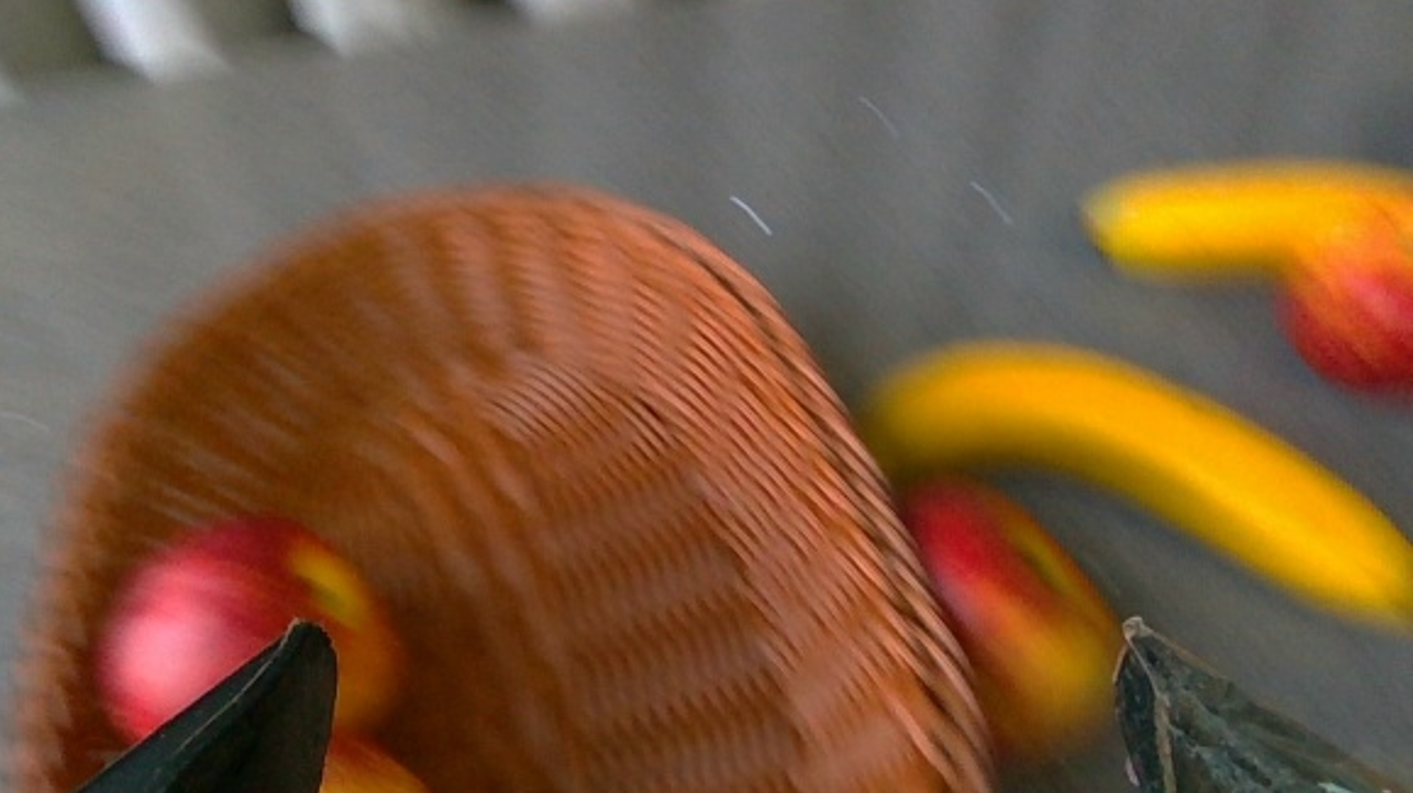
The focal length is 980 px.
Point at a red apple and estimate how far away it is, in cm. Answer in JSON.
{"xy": [223, 594], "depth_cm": 23.2}
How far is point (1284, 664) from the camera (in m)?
0.289
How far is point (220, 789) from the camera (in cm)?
7.7
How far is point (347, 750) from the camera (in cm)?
22.0
